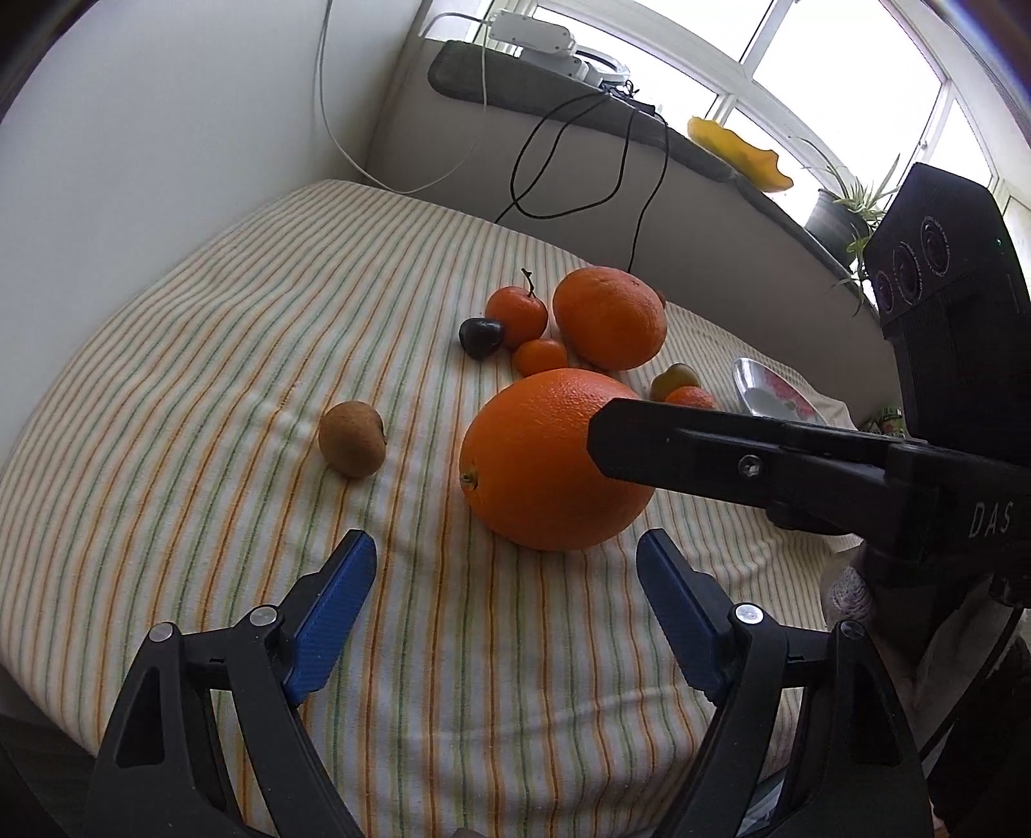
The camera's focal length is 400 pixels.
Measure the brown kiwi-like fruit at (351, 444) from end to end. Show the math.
Real size ≈ 2.6 cm
Endpoints: (344, 402), (358, 477)
Apparent size = √((358 − 344)² + (477 − 402)²) = 76 px
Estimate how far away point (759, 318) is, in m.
0.55
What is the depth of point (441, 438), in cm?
16.1
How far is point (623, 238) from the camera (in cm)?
48.0
